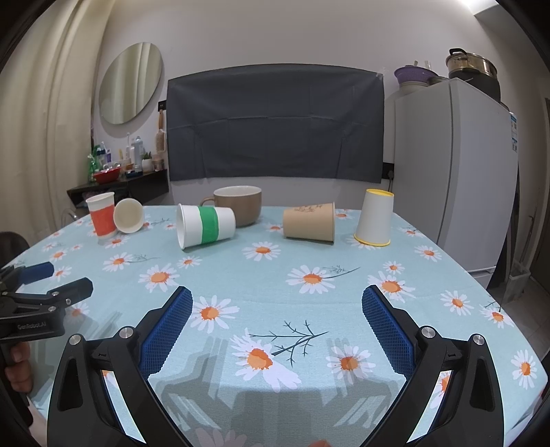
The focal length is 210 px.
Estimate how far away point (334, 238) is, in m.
0.38
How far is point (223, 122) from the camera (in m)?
0.95
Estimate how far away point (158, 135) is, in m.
0.99
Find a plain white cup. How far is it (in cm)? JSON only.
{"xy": [129, 216], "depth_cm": 38.5}
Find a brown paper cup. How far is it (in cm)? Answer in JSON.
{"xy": [312, 221], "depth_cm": 34.0}
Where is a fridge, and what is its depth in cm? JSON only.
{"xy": [443, 204], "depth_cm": 56.9}
